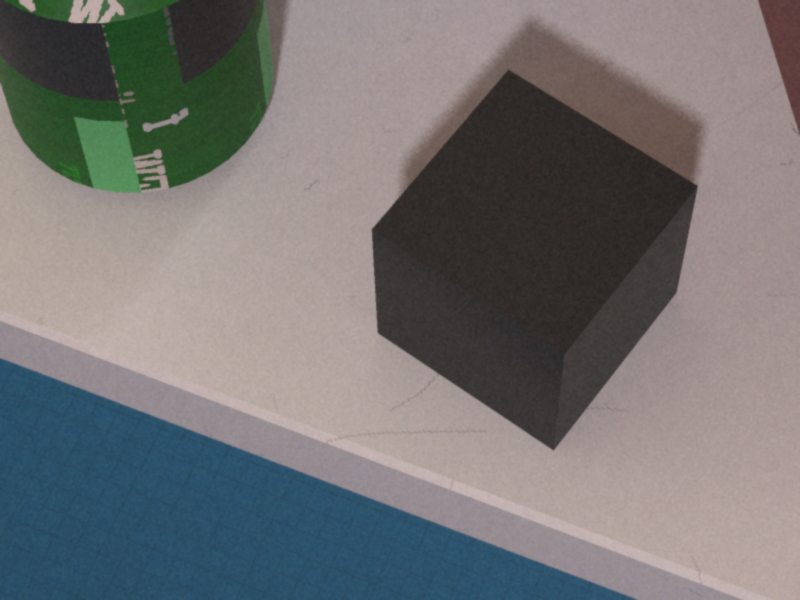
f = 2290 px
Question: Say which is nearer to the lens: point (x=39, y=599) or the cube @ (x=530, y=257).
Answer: the cube @ (x=530, y=257)

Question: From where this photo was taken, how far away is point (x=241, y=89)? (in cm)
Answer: roughly 58.0 centimetres

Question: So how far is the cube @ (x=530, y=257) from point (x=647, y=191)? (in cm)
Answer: roughly 3.3 centimetres

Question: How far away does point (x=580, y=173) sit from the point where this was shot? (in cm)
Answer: roughly 53.9 centimetres

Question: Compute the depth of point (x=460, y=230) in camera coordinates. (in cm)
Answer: roughly 53.3 centimetres

